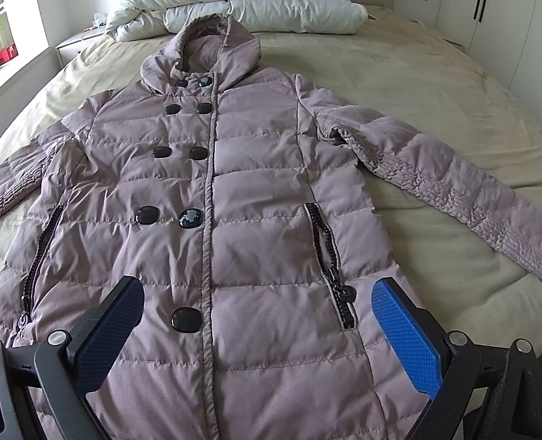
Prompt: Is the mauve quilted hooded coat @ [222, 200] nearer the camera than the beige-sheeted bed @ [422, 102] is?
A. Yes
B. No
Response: A. Yes

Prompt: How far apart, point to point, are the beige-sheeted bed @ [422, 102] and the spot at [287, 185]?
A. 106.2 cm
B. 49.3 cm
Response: B. 49.3 cm

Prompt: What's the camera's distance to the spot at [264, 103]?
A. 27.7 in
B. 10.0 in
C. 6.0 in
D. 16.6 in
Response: D. 16.6 in

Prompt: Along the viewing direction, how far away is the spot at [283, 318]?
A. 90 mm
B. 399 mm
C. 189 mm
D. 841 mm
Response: C. 189 mm

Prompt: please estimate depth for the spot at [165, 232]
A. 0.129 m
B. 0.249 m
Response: B. 0.249 m

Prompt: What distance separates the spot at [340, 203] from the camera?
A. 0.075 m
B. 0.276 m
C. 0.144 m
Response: B. 0.276 m

